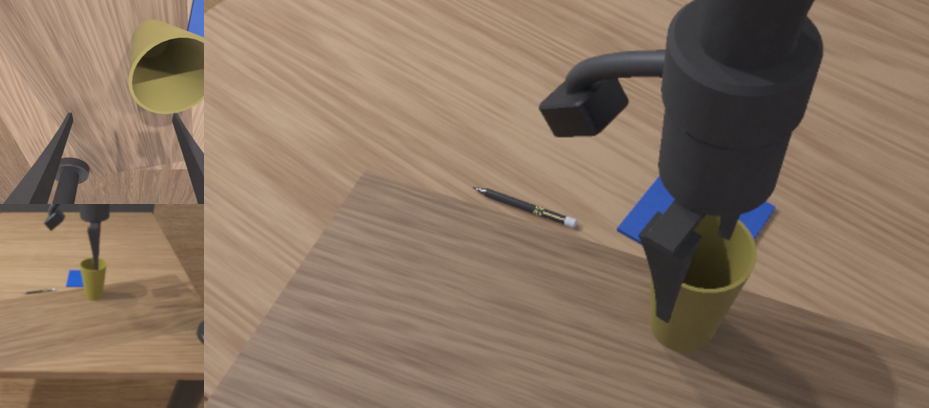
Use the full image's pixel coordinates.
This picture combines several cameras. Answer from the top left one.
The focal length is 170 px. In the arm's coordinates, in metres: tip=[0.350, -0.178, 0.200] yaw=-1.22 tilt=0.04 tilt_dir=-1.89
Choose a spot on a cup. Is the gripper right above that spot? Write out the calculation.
Cup: pixel (171, 67)
Going straight down, the gripper lands at: (118, 50)
Error right in the image ~ 0.062 m
Error up in the image ~ -0.007 m
Image right, in the arm's axes = (cos(yaw), sin(yaw)) = (cos(-1.22), sin(-1.22)) = (0.344, -0.939)
Image up, in the arm's axes = (-sin(yaw), cos(yaw)) = (0.939, 0.344)
Move = error right * image right + error up * image up = 0.062 * (0.344, -0.939) + (-0.007) * (0.939, 0.344) = (0.015, -0.061) m
Target = tip + move = (0.350, -0.178) + (0.015, -0.061) = (0.365, -0.239) m
Distance to move = sqrt(0.015**2 + (-0.061)**2) = 0.063 m
Lined up (within 0.02 m)? 0.063 >= 0.02, so no
